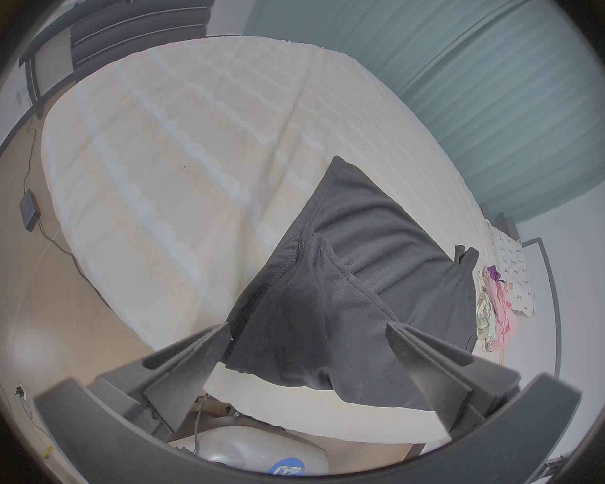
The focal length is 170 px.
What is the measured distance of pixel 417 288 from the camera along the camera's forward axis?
232mm

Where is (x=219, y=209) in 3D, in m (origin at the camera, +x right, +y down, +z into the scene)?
(-0.077, -0.030, 0.148)

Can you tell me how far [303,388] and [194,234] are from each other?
0.557 ft

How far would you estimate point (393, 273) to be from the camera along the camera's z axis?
21.4 centimetres

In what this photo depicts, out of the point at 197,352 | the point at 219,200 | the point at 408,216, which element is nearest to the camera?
the point at 197,352

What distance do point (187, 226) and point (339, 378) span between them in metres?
0.200

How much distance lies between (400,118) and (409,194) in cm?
50.5

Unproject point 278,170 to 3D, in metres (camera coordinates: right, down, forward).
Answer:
(-0.028, -0.082, 0.188)

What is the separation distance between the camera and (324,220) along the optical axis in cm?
19.1

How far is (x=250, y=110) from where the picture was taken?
8.07 inches

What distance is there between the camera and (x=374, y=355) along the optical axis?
163 mm

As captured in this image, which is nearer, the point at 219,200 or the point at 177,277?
the point at 177,277

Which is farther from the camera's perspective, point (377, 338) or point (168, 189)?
point (377, 338)

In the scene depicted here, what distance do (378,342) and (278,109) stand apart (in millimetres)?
353

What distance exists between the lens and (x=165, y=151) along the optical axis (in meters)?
0.136

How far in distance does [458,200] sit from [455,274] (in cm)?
47.4

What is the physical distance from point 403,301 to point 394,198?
18.2 centimetres

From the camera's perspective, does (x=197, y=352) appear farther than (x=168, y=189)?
No

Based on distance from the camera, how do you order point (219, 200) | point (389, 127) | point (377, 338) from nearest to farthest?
point (219, 200), point (377, 338), point (389, 127)

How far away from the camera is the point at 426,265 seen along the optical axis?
26.3 centimetres

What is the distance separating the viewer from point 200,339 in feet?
0.223

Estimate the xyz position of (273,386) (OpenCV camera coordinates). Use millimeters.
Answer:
(-26, 125, 120)

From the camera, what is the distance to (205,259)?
0.427 feet
